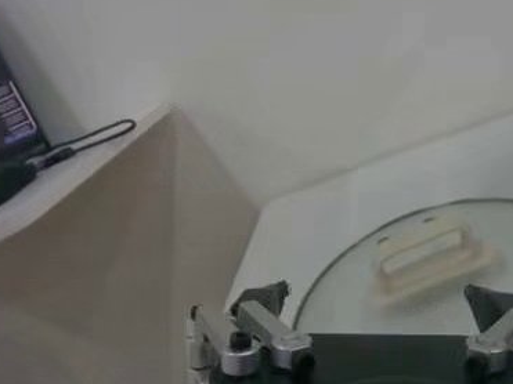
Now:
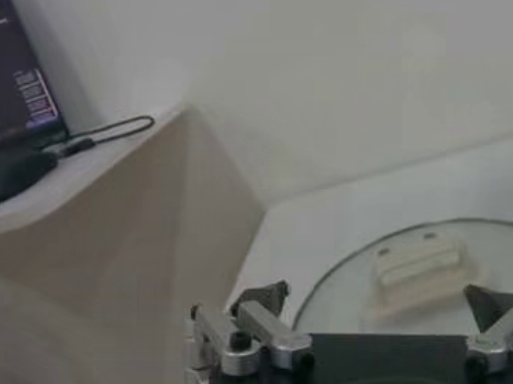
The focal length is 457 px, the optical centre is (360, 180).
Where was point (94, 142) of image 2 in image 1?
[74, 151]
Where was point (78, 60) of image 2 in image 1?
[53, 69]
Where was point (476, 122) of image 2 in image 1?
[469, 101]
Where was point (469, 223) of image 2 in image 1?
[470, 203]
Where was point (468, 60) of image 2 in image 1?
[455, 37]
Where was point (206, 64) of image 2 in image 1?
[186, 63]
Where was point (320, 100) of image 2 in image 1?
[306, 91]
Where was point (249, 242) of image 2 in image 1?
[246, 243]
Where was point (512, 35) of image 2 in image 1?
[499, 8]
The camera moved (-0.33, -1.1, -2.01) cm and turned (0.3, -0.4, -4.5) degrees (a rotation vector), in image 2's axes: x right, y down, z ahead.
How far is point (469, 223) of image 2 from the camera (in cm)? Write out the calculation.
In image 1: (470, 203)
Lens distortion: small
Corrected for the turn = (470, 203) rotated by (-0.3, 0.4, 4.5) degrees = (471, 214)
Shift in y = 214 - 223 = -9 px, too small to triangulate
Depth by eye ≈ 52.0 cm
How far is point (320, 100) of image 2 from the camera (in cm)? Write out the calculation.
In image 1: (306, 91)
Lens distortion: small
Corrected for the turn = (306, 91) rotated by (-0.3, 0.4, 4.5) degrees = (316, 90)
Shift in y = 90 - 100 = -10 px
Pixels from centre = 90 - 180 = -90 px
Depth = (focal length · move down - pixels from centre · move ahead) / shift = (457 · (-1.1) - (-90) · (-2.01)) / (-10) = (-502.7 - 180.9) / (-10) = -683.6 / (-10) = 68.4 cm
